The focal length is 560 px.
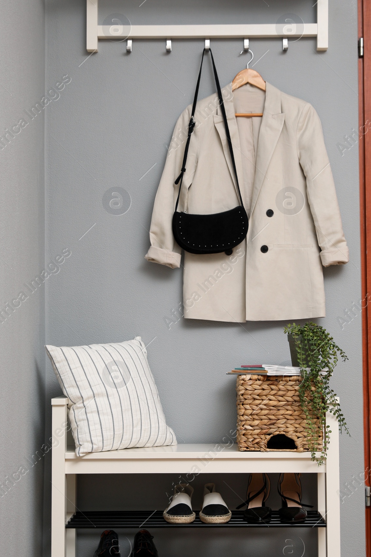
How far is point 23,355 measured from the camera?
1.77m

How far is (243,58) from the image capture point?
2110 mm

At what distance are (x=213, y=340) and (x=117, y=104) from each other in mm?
960

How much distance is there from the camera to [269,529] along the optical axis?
1.98 m

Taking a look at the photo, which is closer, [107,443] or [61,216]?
[107,443]

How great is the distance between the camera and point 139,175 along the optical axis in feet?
6.91

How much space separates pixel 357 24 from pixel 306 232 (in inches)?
32.4

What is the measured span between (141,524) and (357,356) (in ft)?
3.13

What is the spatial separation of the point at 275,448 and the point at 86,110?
1396mm

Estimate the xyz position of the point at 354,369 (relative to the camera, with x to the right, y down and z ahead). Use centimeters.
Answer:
(62, 33, 202)

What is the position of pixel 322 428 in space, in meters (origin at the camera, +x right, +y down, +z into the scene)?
(0.44, 0.48, 1.76)

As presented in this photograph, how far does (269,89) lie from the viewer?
2.05 m

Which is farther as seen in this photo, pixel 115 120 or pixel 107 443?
pixel 115 120

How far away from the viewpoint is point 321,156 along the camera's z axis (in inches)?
78.9

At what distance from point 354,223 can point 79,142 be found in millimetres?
1074

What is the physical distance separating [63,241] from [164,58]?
0.79 m

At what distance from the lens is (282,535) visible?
198 centimetres

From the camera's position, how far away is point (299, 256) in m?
2.00

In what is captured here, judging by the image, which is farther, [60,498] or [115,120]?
[115,120]

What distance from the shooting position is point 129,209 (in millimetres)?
2102

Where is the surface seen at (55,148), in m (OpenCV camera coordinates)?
(-0.49, -0.49, 2.12)
